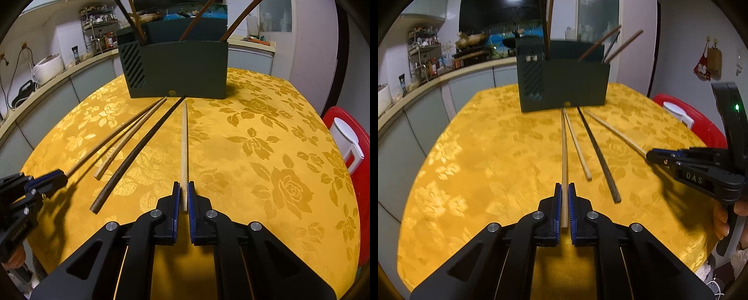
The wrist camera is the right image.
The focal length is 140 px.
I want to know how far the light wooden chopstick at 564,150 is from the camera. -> 20 cm.
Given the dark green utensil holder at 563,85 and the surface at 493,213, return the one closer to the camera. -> The surface at 493,213.
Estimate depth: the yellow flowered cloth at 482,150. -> 20 cm.
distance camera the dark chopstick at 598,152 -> 20 cm.
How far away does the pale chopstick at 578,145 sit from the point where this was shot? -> 21 cm.
